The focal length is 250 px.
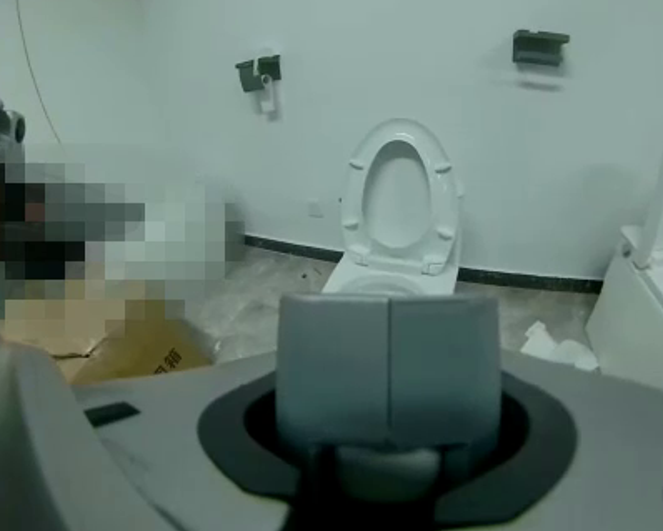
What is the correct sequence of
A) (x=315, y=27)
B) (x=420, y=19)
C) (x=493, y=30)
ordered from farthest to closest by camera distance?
(x=315, y=27) > (x=420, y=19) > (x=493, y=30)

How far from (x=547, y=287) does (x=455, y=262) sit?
69.5 cm

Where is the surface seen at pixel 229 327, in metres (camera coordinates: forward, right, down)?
(1.236, -0.493, 0.302)

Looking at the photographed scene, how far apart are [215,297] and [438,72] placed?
4.983ft

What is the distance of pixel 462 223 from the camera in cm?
97.8

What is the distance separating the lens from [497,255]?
991 millimetres

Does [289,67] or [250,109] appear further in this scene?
[250,109]

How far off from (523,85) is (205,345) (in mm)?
1670

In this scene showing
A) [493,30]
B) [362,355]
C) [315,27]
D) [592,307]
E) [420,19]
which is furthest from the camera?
[592,307]

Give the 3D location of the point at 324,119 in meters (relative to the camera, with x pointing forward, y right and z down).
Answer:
(0.966, -0.055, -0.616)

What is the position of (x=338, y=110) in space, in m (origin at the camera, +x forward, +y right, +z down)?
(0.912, 0.007, -0.629)

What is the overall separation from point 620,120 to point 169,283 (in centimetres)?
212.9

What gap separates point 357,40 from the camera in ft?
2.291

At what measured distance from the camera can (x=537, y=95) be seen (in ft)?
1.737

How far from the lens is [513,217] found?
844 millimetres

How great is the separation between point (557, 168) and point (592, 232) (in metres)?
0.357

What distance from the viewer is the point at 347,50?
738mm

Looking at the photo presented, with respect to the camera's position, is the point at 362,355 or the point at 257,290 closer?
the point at 362,355

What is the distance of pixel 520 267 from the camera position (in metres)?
0.970

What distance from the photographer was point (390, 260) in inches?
29.84

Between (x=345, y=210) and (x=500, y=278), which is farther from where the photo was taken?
(x=500, y=278)

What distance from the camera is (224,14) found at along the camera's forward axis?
82.9 cm

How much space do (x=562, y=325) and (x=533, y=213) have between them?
517mm
